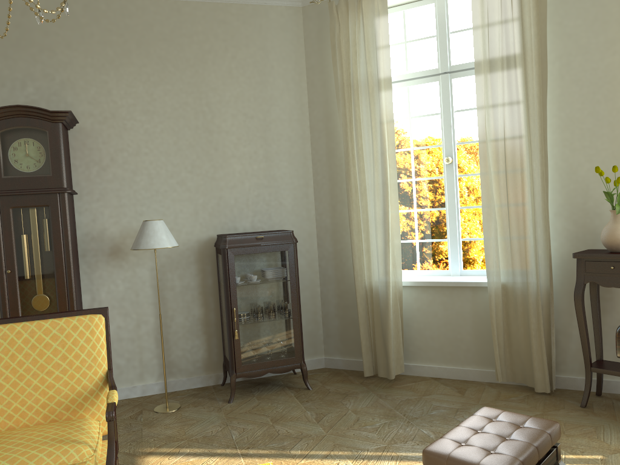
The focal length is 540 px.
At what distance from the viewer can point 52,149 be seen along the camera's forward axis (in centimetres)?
407

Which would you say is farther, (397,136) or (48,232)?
(397,136)

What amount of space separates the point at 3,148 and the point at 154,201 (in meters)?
1.24

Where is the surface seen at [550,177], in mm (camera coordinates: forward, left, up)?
(4229, -1891, 432)

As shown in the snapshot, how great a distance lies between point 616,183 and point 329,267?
2.52m

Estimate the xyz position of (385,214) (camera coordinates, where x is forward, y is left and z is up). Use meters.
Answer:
(4.60, -0.65, 0.16)

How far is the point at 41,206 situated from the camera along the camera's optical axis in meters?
4.05

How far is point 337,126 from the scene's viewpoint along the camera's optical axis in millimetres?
5044

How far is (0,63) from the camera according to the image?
4.39 meters

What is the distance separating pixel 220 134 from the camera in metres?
4.93

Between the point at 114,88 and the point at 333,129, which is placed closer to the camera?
the point at 114,88

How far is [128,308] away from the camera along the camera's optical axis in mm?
4724

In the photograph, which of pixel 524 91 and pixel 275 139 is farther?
pixel 275 139

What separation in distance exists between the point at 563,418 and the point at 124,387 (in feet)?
11.6

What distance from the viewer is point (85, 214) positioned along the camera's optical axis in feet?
15.1

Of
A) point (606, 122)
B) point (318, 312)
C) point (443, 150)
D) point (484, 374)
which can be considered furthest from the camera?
point (318, 312)

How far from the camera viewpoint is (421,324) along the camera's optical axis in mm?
4795

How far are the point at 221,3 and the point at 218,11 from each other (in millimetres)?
82

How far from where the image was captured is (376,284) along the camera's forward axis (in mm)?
4794

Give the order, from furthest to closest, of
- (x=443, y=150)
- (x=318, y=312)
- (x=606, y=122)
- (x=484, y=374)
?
(x=318, y=312) → (x=443, y=150) → (x=484, y=374) → (x=606, y=122)

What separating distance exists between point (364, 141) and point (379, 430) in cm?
242

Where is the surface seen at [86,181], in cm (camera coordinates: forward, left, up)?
(460, 192, 43)

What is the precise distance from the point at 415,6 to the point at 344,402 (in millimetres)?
3563
